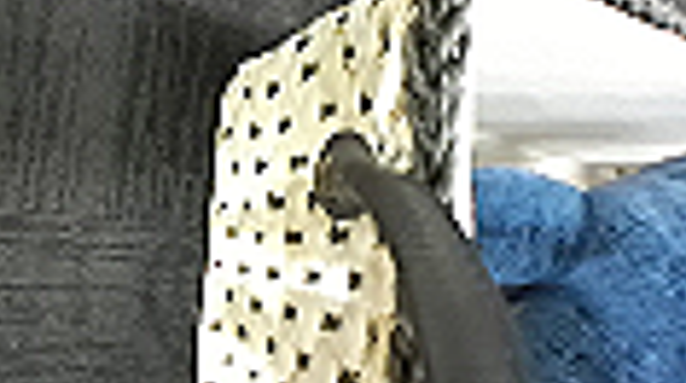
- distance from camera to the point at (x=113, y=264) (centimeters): 37.8
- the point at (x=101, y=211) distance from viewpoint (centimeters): 37.3
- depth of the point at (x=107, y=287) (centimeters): 37.6
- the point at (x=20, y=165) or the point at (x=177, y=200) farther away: point at (x=177, y=200)
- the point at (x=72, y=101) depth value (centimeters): 35.8
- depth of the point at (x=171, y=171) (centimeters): 40.1
